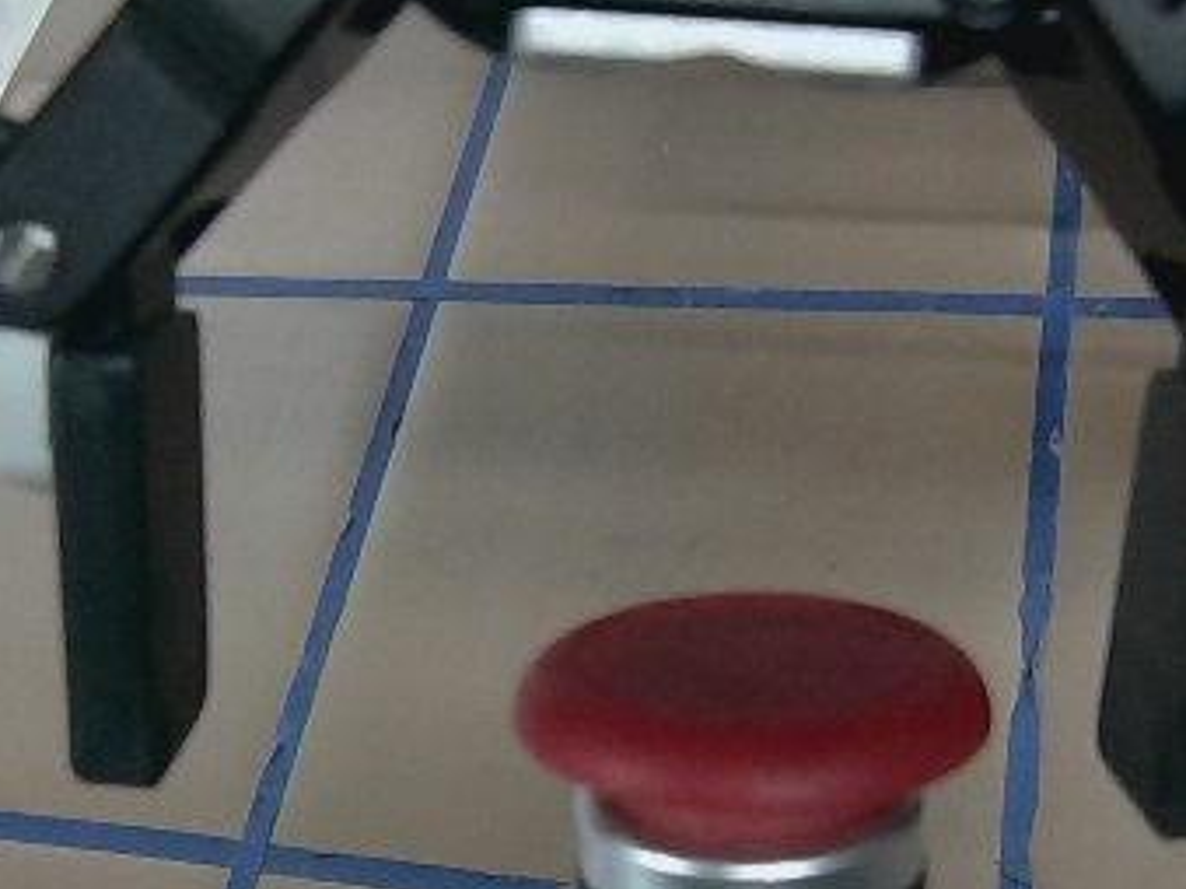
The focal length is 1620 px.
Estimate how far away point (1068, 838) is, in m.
0.477
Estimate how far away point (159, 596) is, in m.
0.134
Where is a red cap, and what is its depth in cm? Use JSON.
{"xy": [739, 726], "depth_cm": 12.8}
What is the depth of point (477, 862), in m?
0.506
